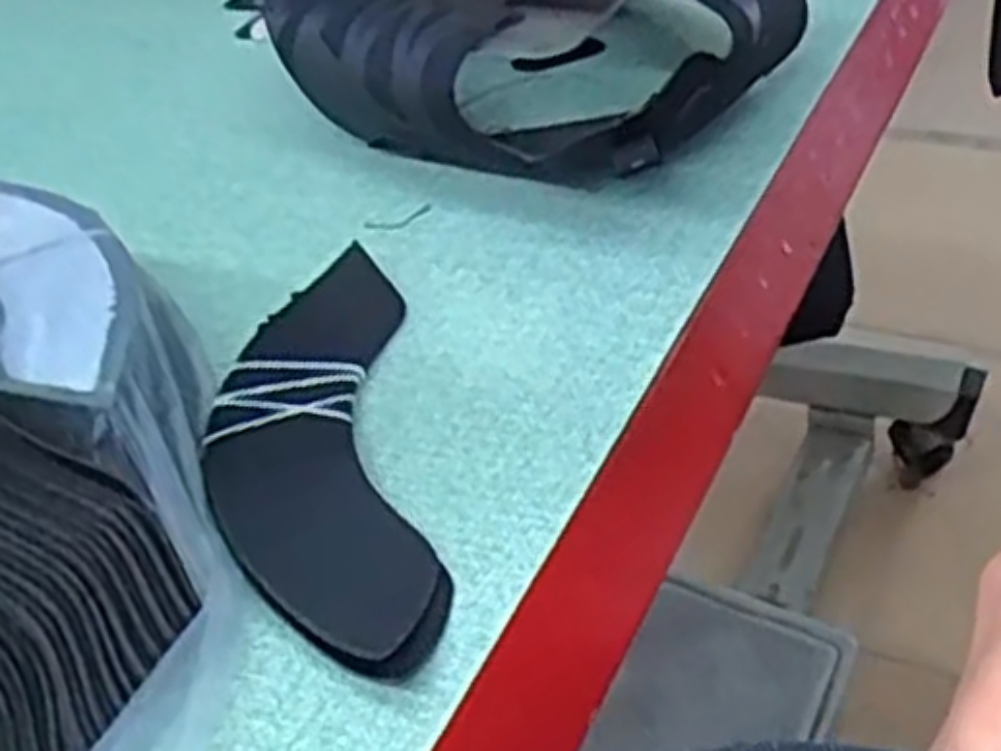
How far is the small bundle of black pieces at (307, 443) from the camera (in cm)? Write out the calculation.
Opposite edges: (331, 263), (405, 680)
Actual size: about 11.8 cm
Size in the image = sqrt((405 - 331)^2 + (680 - 263)^2) = 424 px
Focal length: about 1250 px
Distance = focal length * actual size / size in the image = 1250 * 11.8 / 424 = 34.8 cm
